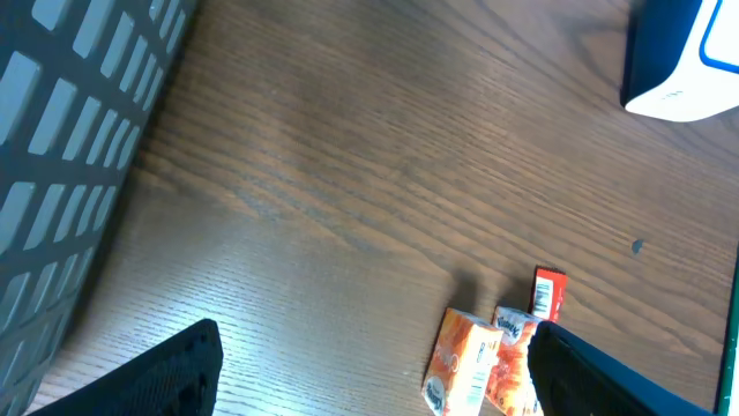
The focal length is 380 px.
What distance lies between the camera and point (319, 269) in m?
0.28

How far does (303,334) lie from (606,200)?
29.6 cm

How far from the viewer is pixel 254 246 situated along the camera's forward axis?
0.27 meters

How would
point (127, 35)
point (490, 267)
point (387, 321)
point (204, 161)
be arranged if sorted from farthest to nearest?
point (490, 267)
point (387, 321)
point (204, 161)
point (127, 35)

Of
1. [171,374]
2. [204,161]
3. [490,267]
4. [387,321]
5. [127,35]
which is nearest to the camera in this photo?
[171,374]

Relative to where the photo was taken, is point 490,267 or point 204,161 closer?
point 204,161

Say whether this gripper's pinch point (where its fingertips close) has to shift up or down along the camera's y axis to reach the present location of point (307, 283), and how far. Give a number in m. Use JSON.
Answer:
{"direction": "down", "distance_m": 0.023}

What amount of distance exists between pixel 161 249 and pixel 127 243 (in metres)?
0.02

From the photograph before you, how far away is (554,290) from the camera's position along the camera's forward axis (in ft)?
1.07

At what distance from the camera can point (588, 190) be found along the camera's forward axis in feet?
1.12

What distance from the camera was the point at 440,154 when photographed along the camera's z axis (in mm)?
308

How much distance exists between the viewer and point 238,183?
0.891ft

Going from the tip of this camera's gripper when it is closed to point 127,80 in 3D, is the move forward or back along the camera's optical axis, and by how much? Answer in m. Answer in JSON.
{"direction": "forward", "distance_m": 0.075}

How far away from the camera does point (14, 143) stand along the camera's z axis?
0.11m

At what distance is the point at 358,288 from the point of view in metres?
0.29

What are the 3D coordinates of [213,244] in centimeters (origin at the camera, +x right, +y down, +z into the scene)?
(-11.4, 2.6, 26.8)

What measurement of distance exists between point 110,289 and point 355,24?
26.1cm

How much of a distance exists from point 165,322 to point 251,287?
62 mm

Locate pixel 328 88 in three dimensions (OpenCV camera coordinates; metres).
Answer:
(-0.034, -0.092, 0.287)

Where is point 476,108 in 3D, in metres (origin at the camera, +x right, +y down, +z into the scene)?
(0.087, -0.085, 0.316)

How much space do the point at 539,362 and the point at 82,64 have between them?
6.69 inches

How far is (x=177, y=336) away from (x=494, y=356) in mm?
233

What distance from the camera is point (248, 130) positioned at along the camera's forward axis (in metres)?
0.27

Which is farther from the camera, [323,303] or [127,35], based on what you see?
[323,303]

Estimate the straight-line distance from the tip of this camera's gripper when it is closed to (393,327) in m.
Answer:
0.21

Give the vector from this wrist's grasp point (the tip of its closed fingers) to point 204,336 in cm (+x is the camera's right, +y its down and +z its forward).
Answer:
(-3.8, -0.4, -0.8)

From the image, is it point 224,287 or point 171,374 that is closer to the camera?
point 171,374
